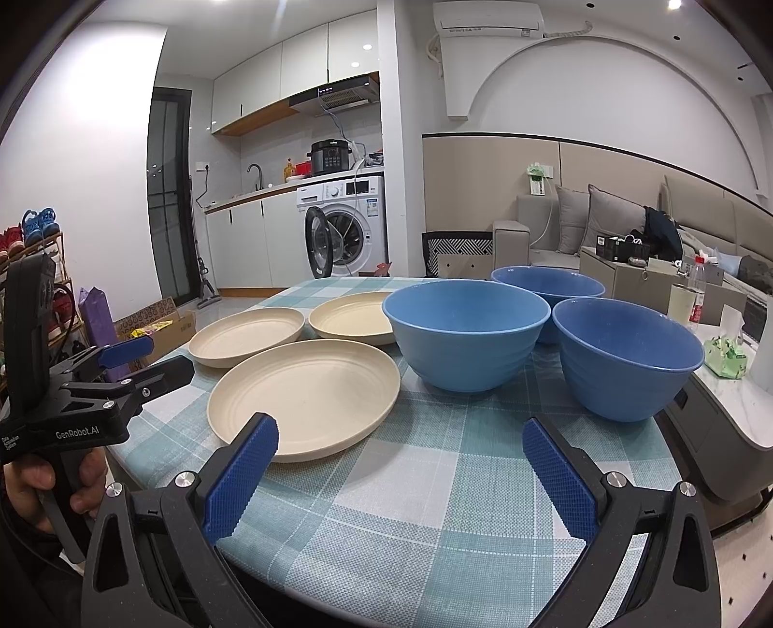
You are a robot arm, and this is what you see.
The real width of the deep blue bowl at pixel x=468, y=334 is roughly 123 mm.
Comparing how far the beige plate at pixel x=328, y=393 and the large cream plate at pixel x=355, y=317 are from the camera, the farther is the large cream plate.
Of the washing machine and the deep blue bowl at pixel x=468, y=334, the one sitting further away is the washing machine.
